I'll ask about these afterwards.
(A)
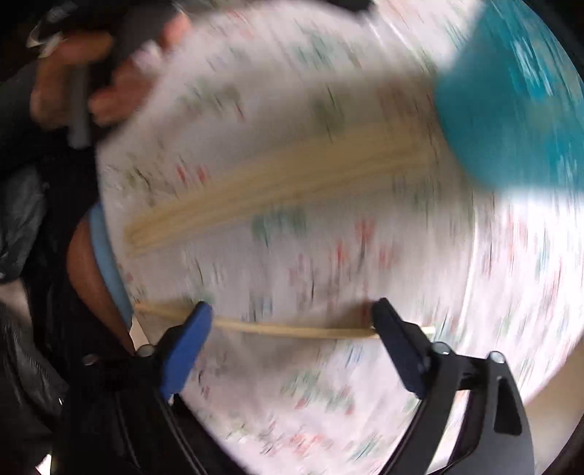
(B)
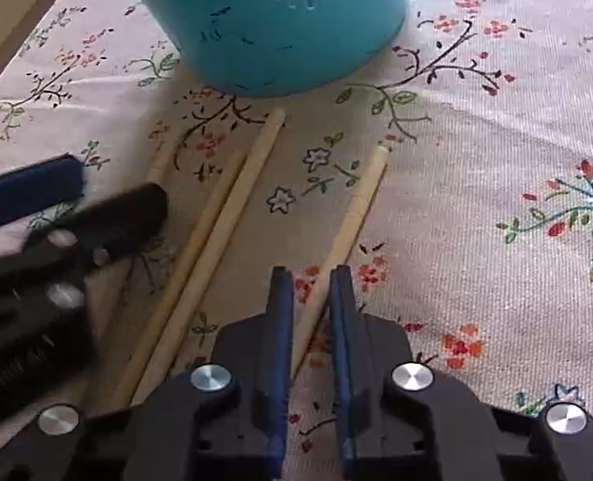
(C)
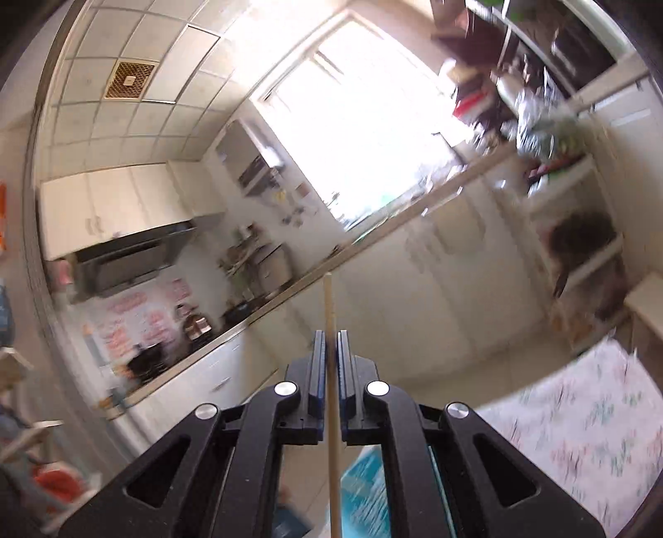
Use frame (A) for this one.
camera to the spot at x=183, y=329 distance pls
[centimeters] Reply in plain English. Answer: Maybe 9 cm.
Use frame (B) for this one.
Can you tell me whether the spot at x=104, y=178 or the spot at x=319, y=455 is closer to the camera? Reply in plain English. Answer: Pretty sure it's the spot at x=319, y=455.
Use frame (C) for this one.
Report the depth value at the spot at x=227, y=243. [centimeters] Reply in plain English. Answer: Around 208 cm.
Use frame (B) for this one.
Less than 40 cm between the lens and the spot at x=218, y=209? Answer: yes
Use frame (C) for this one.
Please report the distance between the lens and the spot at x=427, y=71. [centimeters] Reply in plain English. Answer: Roughly 115 cm from the viewpoint.
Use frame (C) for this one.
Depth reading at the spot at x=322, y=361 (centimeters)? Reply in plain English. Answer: Looks like 10 cm.
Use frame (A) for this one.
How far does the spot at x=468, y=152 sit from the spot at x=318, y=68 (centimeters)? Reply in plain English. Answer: 8 cm or so.
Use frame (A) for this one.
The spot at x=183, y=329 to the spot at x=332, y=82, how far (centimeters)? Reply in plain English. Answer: roughly 14 cm
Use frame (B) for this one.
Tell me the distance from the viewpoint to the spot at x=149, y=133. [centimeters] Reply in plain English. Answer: Approximately 19 cm.
